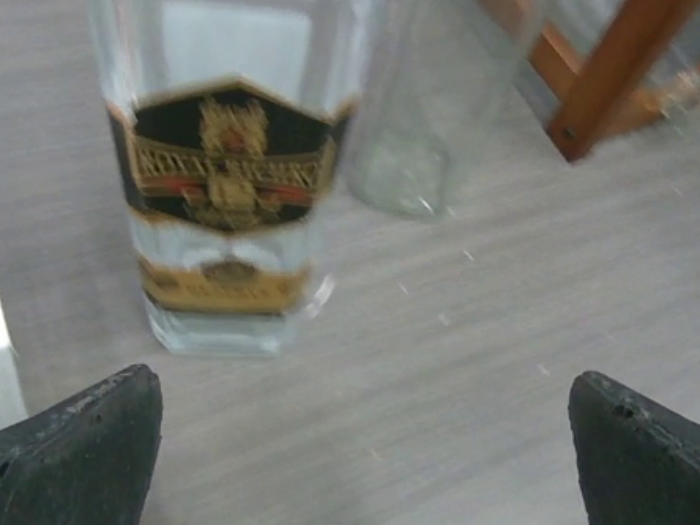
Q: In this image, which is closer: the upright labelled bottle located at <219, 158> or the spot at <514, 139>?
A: upright labelled bottle located at <219, 158>
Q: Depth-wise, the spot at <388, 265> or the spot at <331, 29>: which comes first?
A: spot at <331, 29>
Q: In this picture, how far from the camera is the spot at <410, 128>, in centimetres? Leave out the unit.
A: 31.9
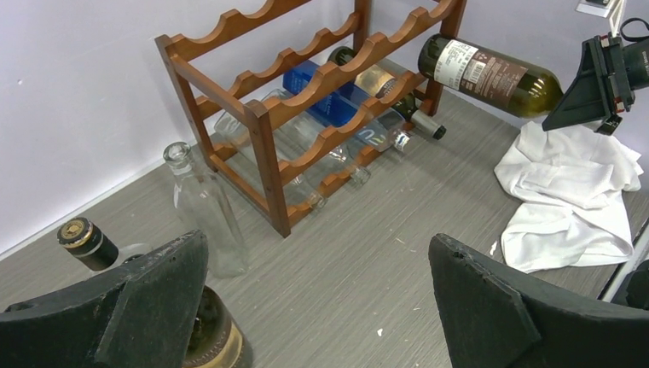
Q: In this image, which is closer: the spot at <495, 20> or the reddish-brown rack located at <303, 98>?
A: reddish-brown rack located at <303, 98>
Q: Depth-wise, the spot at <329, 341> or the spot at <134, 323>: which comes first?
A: spot at <134, 323>
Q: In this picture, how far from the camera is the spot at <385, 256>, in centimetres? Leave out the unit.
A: 58.7
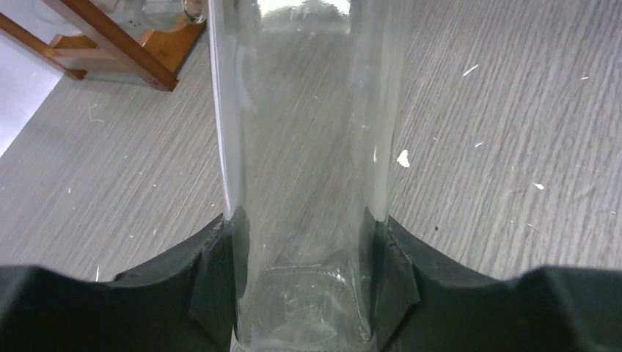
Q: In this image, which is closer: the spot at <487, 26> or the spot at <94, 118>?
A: spot at <487, 26>
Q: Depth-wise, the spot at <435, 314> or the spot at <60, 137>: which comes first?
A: spot at <435, 314>
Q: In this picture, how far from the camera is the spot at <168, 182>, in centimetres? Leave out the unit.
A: 25.1
